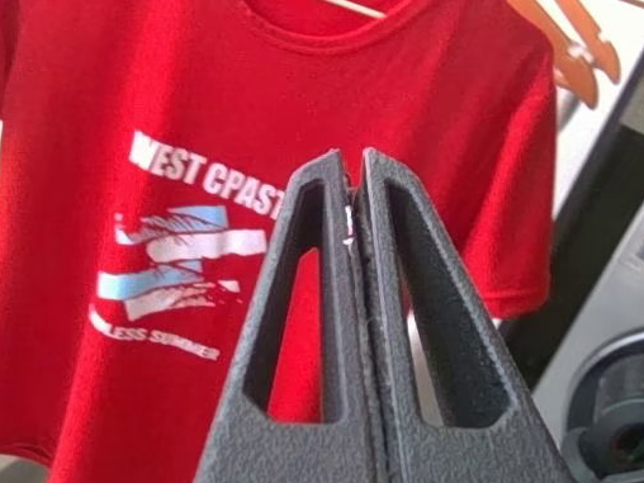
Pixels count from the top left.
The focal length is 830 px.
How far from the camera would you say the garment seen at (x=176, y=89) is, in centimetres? About 66.4cm.
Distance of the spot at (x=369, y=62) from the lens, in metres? About 0.659m.
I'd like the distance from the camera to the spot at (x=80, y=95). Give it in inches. About 26.8in.
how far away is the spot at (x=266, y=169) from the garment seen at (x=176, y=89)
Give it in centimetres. About 9.9cm.
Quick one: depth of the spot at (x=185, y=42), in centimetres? About 64.7cm.
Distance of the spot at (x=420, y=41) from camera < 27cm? No.
